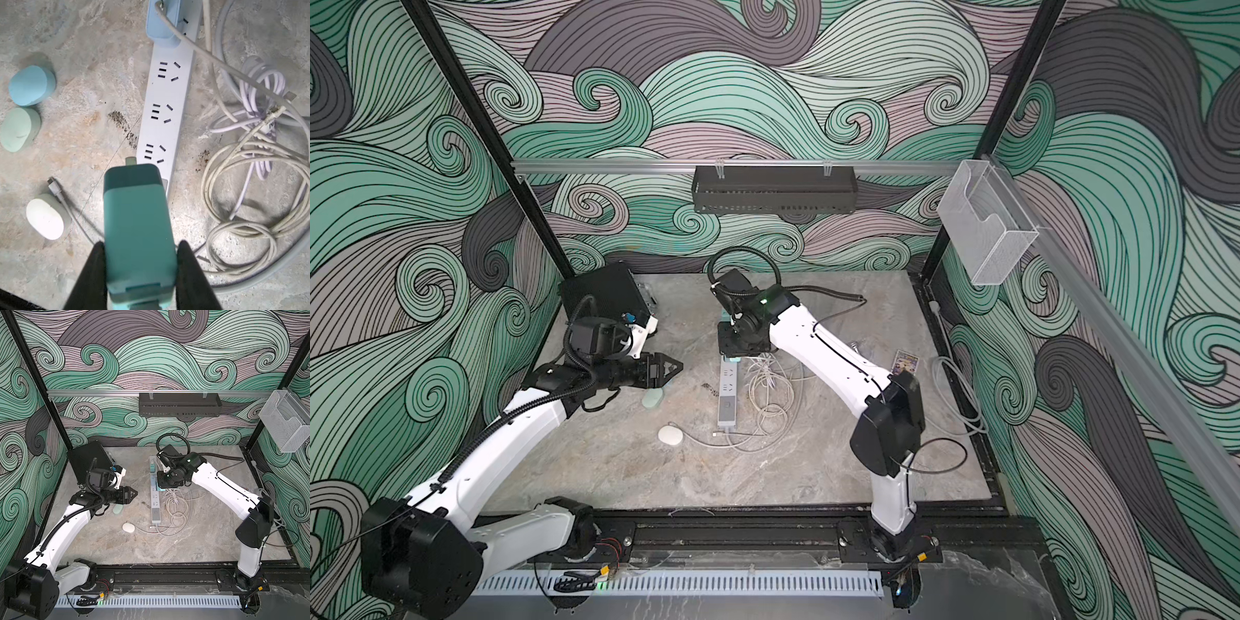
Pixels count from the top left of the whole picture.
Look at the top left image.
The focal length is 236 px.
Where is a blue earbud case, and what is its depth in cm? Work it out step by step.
Pixel: (31, 85)
Edge pixels: (10, 96), (54, 73)
Apparent size = sqrt((54 - 10)**2 + (96 - 73)**2) = 50 px
Physical size ~ 6.3 cm
Distance from the camera = focal length * physical size / apparent size = 236 * 6.3 / 50 = 29.7 cm
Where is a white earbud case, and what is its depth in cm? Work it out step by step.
Pixel: (46, 215)
Edge pixels: (33, 198), (62, 235)
Apparent size = sqrt((62 - 33)**2 + (235 - 198)**2) = 47 px
Physical size ~ 5.8 cm
Distance from the camera = focal length * physical size / apparent size = 236 * 5.8 / 47 = 29.1 cm
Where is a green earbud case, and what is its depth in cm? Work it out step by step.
Pixel: (19, 129)
Edge pixels: (8, 151), (29, 108)
Apparent size = sqrt((29 - 8)**2 + (151 - 108)**2) = 48 px
Physical size ~ 6.1 cm
Distance from the camera = focal length * physical size / apparent size = 236 * 6.1 / 48 = 30.0 cm
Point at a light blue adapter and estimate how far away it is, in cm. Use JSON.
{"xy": [157, 29], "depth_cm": 21.3}
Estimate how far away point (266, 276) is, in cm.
26.8
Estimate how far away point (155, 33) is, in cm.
21.0
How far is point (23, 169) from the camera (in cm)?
33.7
